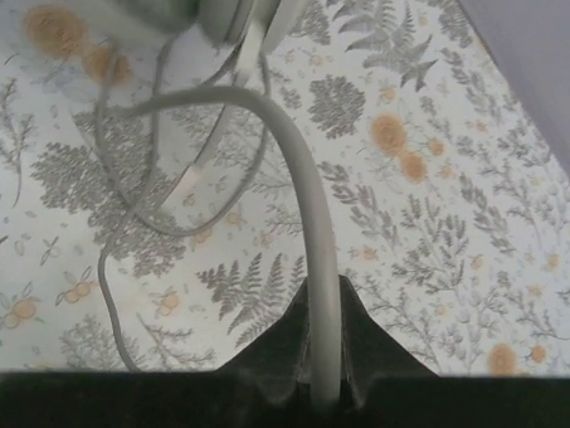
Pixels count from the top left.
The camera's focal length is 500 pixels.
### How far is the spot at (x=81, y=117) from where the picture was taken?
14.7 inches.

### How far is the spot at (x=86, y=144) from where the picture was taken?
14.6 inches.

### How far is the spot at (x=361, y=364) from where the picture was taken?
3.1 inches.

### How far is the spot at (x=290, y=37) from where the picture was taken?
17.6 inches.

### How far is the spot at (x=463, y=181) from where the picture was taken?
19.8 inches.

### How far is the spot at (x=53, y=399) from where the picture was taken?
1.3 inches.

